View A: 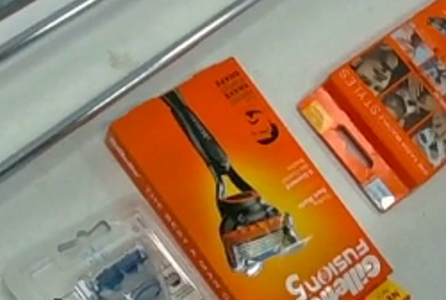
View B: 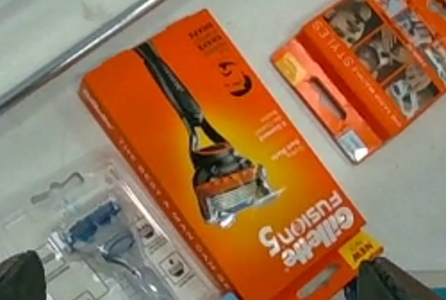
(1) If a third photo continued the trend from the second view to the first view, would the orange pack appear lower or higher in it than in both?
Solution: lower
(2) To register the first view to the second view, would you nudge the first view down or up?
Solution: up
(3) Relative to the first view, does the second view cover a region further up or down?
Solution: down
